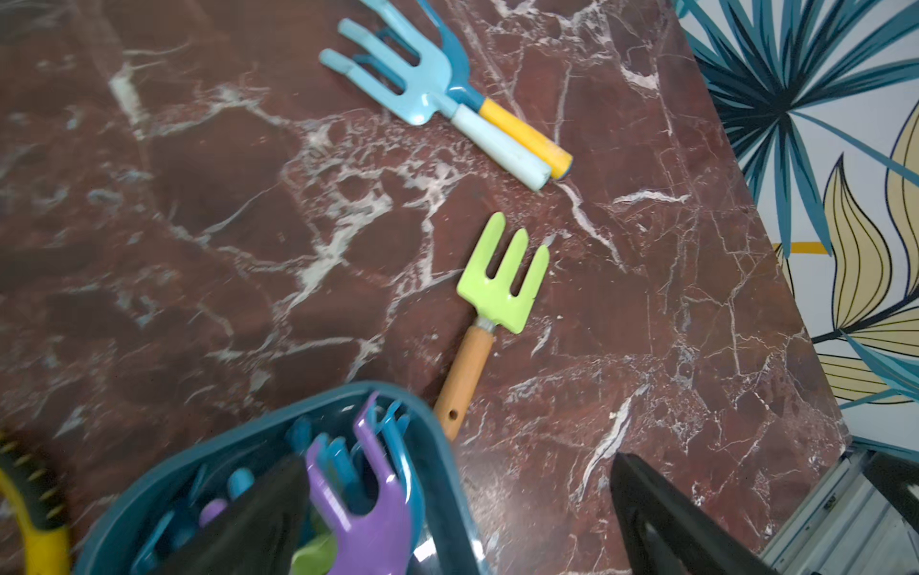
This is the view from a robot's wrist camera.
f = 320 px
Tell me the distance from the viewpoint to the wooden handle at (451, 406).
Answer: I'd say 233 mm.
Where does the wooden handle at (451, 406) sit laterally compared with the fingertips?
Answer: Estimate: 5 mm to the left.
